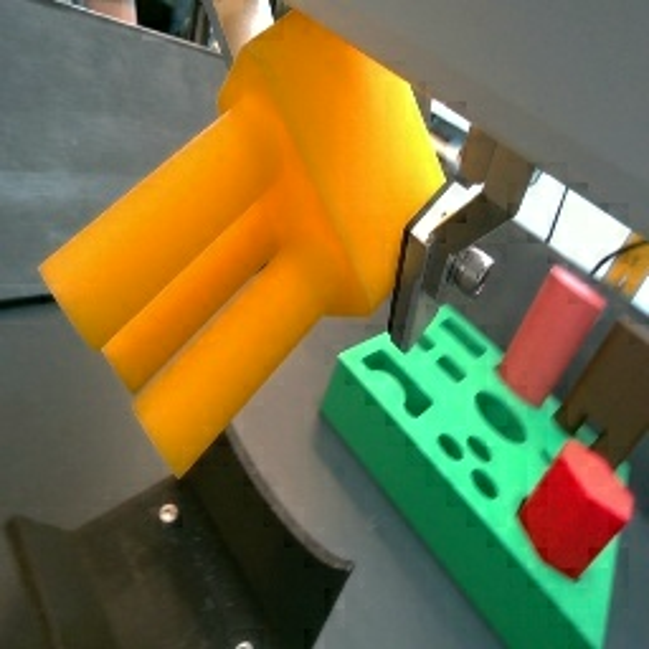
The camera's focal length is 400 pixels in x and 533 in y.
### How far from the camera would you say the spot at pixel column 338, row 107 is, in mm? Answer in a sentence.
Looking through the camera, the spot at pixel column 338, row 107 is about 112 mm away.

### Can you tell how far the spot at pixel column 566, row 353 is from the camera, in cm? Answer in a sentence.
Along the camera's viewing axis, the spot at pixel column 566, row 353 is 39 cm out.

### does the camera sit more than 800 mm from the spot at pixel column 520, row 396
No

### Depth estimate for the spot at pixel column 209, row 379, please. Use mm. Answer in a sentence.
Measured from the camera, the spot at pixel column 209, row 379 is 110 mm away.

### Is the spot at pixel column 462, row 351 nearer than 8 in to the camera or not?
No

